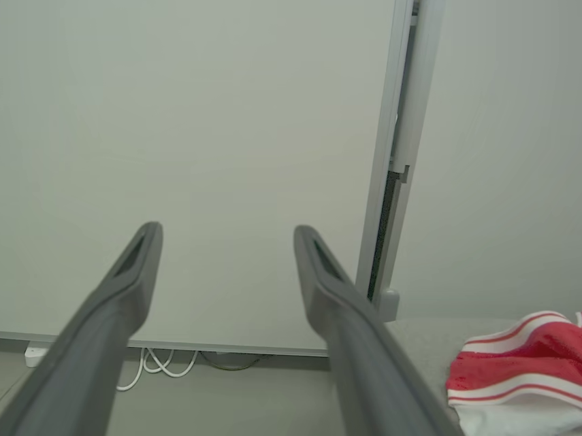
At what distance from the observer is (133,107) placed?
0.560 metres

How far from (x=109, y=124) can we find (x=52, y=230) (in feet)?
0.862

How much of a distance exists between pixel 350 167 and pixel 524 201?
34.0cm

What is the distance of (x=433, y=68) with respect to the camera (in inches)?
23.63

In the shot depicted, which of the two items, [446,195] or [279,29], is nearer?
[279,29]

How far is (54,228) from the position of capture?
616mm

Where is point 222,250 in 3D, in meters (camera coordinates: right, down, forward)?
(-0.140, 0.067, 0.673)

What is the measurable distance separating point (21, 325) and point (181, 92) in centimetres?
66.5

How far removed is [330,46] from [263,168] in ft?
0.763

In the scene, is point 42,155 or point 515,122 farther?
point 515,122

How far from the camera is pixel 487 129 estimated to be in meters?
0.645

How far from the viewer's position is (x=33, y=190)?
585 millimetres

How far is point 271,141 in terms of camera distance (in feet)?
2.000

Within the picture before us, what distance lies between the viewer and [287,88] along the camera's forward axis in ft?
1.913

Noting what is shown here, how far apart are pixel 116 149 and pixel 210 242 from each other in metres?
0.257

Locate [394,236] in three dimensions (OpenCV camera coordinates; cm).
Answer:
(20.0, 3.6, 70.6)

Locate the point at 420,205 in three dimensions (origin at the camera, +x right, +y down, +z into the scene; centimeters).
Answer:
(24.2, -2.5, 68.6)

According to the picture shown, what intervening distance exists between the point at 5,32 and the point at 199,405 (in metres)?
0.812

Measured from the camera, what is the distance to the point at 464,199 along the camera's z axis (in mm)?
689

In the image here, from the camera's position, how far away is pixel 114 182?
600 millimetres
